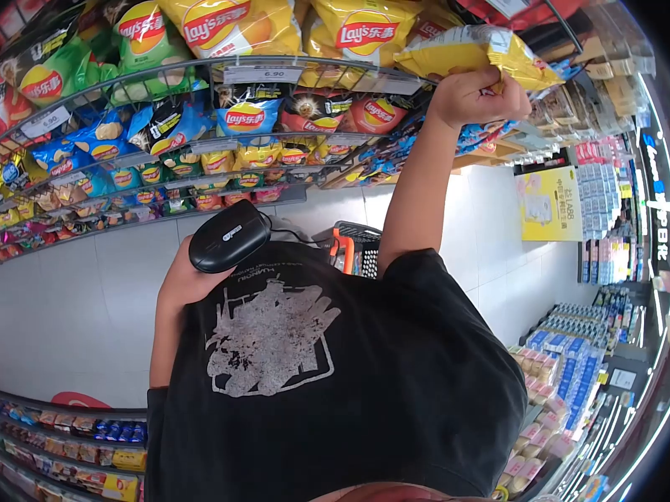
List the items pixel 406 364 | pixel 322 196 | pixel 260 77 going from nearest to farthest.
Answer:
pixel 406 364, pixel 260 77, pixel 322 196

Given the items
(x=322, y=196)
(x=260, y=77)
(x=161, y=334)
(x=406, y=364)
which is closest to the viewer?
(x=406, y=364)

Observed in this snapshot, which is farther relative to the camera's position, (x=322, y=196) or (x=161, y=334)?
(x=322, y=196)

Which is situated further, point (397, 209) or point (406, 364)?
point (397, 209)

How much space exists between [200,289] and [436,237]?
0.357 m

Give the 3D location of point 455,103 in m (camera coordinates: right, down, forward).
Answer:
(0.151, -0.178, 0.251)

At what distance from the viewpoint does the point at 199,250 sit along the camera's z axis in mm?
270

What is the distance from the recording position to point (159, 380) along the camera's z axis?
30.7cm

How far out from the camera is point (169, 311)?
0.986 feet

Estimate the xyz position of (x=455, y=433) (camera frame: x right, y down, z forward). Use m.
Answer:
(0.103, 0.150, 0.156)

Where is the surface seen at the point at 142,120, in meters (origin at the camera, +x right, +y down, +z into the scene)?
(-0.329, -0.231, 0.311)

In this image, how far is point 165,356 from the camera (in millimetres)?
307

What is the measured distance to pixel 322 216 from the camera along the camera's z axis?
153.1 cm

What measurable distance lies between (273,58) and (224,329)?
13.57 inches

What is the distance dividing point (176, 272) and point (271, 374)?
7.55 inches

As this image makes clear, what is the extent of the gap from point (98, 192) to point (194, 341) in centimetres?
64.6

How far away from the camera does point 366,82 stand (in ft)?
1.091

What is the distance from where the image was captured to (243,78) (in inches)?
10.37

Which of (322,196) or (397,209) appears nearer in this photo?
(397,209)

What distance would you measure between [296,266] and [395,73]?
13.90 inches

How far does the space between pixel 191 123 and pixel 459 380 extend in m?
0.571

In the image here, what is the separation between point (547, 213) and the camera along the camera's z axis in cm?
243.4

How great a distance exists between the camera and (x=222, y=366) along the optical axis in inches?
9.25
